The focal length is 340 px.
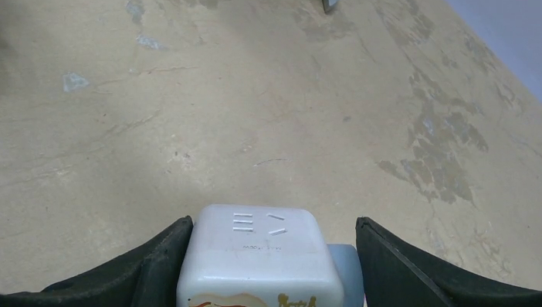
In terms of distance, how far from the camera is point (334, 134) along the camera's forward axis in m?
0.32

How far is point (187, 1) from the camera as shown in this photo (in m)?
0.33

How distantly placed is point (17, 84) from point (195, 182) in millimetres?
139

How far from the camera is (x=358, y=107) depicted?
34.2 centimetres

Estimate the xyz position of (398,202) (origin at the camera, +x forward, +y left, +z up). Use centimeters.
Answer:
(30.4, -11.7, -4.6)

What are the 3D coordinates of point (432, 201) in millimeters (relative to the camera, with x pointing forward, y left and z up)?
(320, -158, -47)

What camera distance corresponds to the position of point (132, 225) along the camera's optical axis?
0.722 ft

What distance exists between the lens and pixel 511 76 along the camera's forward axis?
0.49 m

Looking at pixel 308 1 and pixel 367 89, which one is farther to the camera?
pixel 308 1

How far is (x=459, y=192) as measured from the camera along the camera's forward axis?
13.28 inches

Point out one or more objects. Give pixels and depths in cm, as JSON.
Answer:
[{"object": "white cube", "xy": [256, 262], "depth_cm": 10.6}]

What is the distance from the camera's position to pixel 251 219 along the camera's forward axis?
132mm

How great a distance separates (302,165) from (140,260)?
0.671 ft

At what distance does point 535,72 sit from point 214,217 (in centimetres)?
58.6

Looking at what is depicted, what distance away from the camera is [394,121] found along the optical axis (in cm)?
35.2

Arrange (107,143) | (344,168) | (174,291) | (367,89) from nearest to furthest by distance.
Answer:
(174,291)
(107,143)
(344,168)
(367,89)

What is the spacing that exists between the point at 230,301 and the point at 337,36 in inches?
13.52

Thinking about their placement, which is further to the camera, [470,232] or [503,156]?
[503,156]
